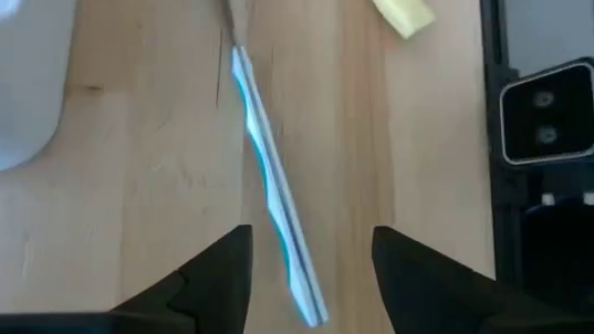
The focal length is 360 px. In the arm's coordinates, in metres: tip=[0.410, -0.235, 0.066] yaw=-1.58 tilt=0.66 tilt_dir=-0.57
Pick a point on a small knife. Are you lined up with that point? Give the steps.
Small knife: at (270, 186)
Spot straight below the gripper: (266, 243)
Offset right in the image ≈ 0.001 m
Offset up in the image ≈ 0.023 m
Image right, in the arm's axes = (cos(yaw), sin(yaw)) = (cos(-1.58), sin(-1.58)) = (-0.009, -1.000)
Image up, in the arm's axes = (-sin(yaw), cos(yaw)) = (1.000, -0.009)
Move = offset right * image right + offset up * image up = 0.001 * (-0.009, -1.000) + 0.023 * (1.000, -0.009) = (0.023, -0.001) m
Target = tip + move = (0.410, -0.235) + (0.023, -0.001) = (0.433, -0.236) m
Length of the move = sqrt(0.023^2 + (-0.001)^2) = 0.023 m
Lined up (within 0.02 m)? 0.023 >= 0.02, so no
